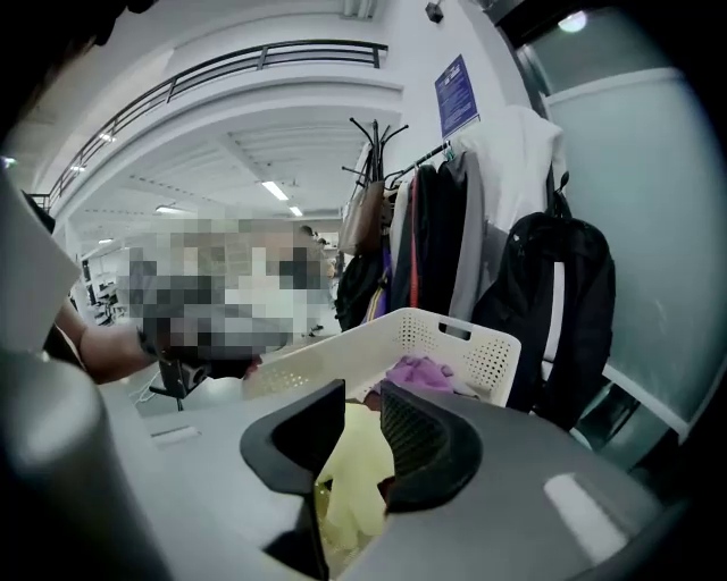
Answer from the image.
Which is farther away in this picture, the spot at pixel (x=245, y=192) or the spot at pixel (x=258, y=363)? The spot at pixel (x=245, y=192)
In terms of distance to the camera, which is greater: the spot at pixel (x=495, y=254) or the spot at pixel (x=347, y=376)? The spot at pixel (x=495, y=254)
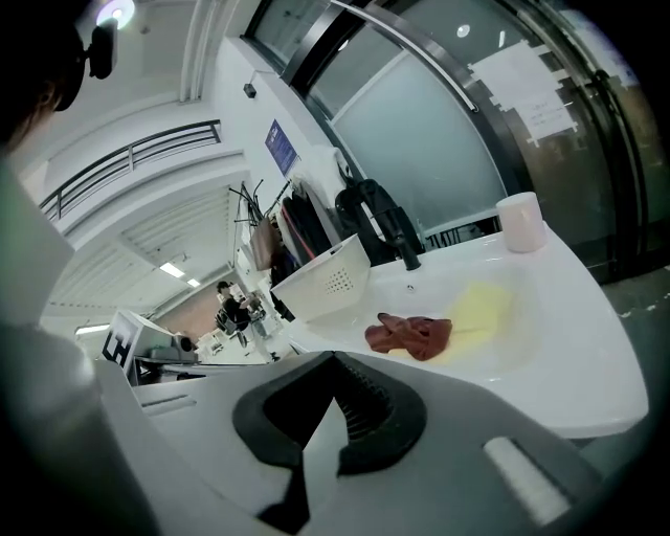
Which is farther away in this picture, the spot at pixel (x=400, y=264) or the spot at pixel (x=215, y=202)? The spot at pixel (x=215, y=202)
In terms of distance to the camera, which is greater: the spot at pixel (x=408, y=186) or the spot at pixel (x=311, y=330)? The spot at pixel (x=408, y=186)
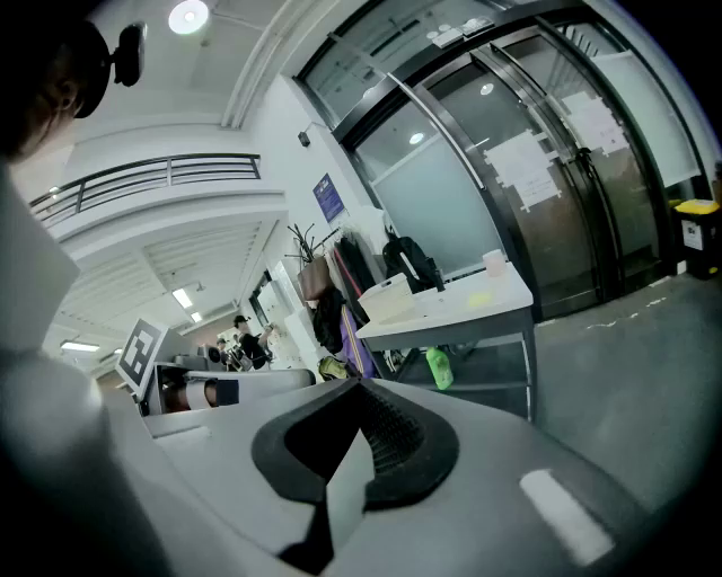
Which is farther away in this picture, the spot at pixel (x=348, y=168) or the spot at pixel (x=211, y=274)? The spot at pixel (x=211, y=274)
In terms of distance to the camera, which is greater: the spot at pixel (x=446, y=142) or the spot at pixel (x=265, y=309)? The spot at pixel (x=265, y=309)
